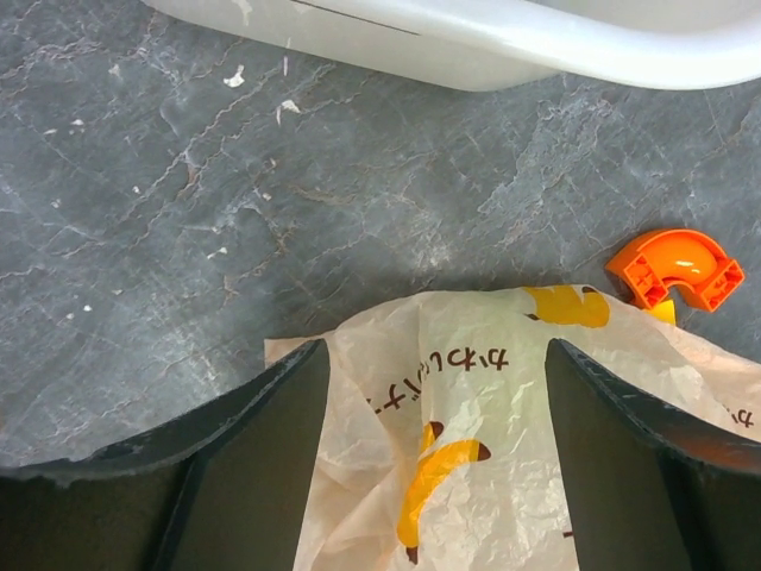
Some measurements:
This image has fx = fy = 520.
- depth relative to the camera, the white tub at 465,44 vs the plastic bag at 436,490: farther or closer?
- closer
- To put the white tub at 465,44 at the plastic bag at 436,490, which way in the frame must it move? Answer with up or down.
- down
